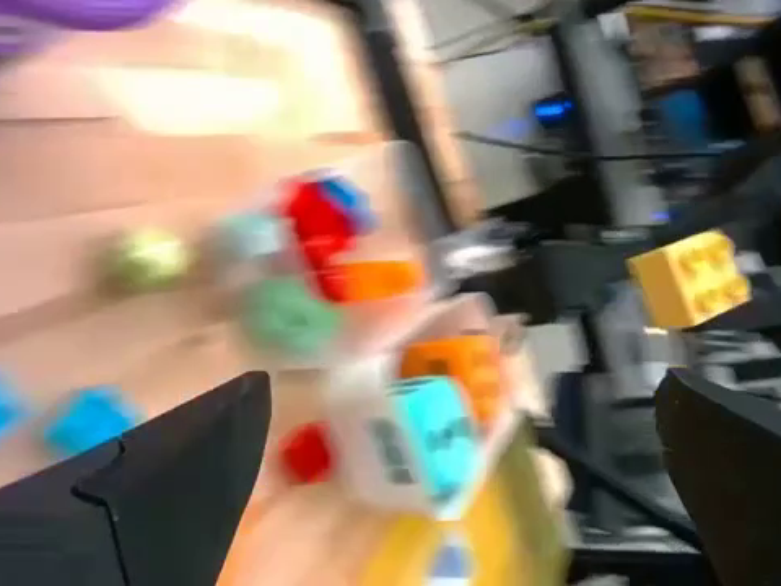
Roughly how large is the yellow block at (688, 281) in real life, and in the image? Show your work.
Physical size ≈ 3.9 cm
Edge pixels: (644, 299), (735, 263)
Size in pixels = sqrt((735 - 644)^2 + (299 - 263)^2) = 98 px
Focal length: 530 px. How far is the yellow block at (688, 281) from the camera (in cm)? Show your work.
Distance from the camera = focal length * physical size / size in pixels = 530 * 3.9 / 98 = 21.1 cm
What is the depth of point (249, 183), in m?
0.412
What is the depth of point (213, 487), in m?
0.083
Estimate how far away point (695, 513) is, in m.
0.091
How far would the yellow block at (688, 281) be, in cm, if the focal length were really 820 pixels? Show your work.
Distance from the camera = focal length * physical size / size in pixels = 820 * 3.9 / 98 = 32.6 cm
